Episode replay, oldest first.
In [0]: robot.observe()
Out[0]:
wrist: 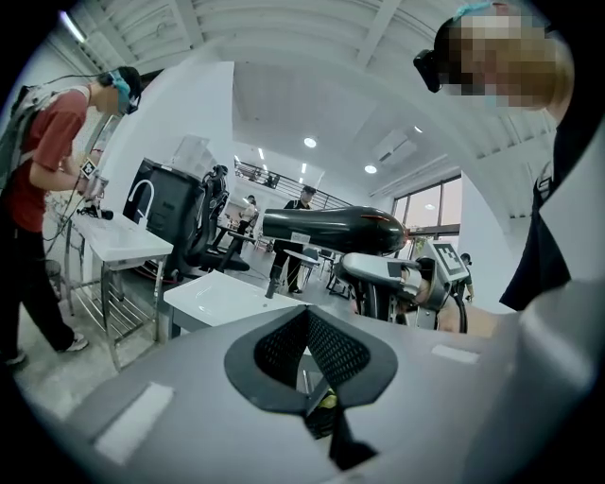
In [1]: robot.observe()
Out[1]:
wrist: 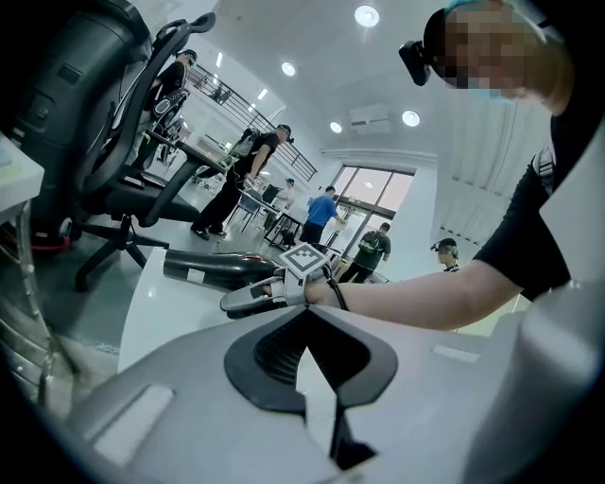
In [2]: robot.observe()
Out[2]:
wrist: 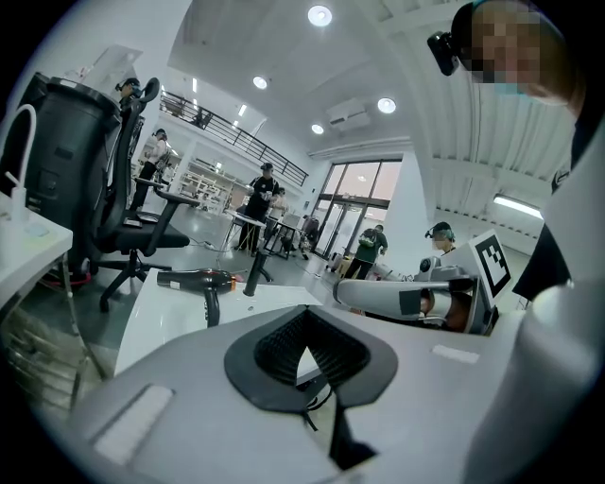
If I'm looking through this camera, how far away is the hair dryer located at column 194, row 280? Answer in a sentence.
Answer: From the lens, the hair dryer located at column 194, row 280 is about 0.34 meters away.
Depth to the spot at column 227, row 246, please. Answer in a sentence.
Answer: From the lens, the spot at column 227, row 246 is about 2.30 meters away.
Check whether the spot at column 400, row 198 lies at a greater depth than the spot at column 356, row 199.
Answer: no
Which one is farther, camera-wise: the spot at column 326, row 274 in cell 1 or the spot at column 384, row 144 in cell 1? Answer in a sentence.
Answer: Comparing the spot at column 326, row 274 in cell 1 with the spot at column 384, row 144 in cell 1, the object at greater depth is the spot at column 384, row 144 in cell 1.
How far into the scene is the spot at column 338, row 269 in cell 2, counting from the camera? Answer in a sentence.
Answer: The spot at column 338, row 269 in cell 2 lies at roughly 3.66 meters from the camera.
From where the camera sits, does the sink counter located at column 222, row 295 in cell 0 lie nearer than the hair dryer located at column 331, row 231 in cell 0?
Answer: no
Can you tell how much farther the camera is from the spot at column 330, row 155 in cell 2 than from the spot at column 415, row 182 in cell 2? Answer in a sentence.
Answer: From the viewpoint, the spot at column 330, row 155 in cell 2 is farther than the spot at column 415, row 182 in cell 2 by approximately 2.56 meters.
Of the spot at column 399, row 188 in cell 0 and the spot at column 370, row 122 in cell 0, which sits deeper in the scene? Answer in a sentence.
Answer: Of the spot at column 399, row 188 in cell 0 and the spot at column 370, row 122 in cell 0, the camera is farther from the spot at column 399, row 188 in cell 0.
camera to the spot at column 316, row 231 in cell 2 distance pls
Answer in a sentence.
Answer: Measured from the camera, the spot at column 316, row 231 in cell 2 is 5.70 meters away.
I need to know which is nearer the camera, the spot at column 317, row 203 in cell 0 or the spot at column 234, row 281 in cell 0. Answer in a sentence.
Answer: Checking the spot at column 317, row 203 in cell 0 against the spot at column 234, row 281 in cell 0, the one with less depth is the spot at column 234, row 281 in cell 0.
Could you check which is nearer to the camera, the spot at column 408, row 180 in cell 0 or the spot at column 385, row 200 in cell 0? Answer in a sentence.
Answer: Between the spot at column 408, row 180 in cell 0 and the spot at column 385, row 200 in cell 0, the one that comes first in depth is the spot at column 408, row 180 in cell 0.
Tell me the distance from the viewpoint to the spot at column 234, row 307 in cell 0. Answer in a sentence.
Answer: Measured from the camera, the spot at column 234, row 307 in cell 0 is 0.52 meters away.
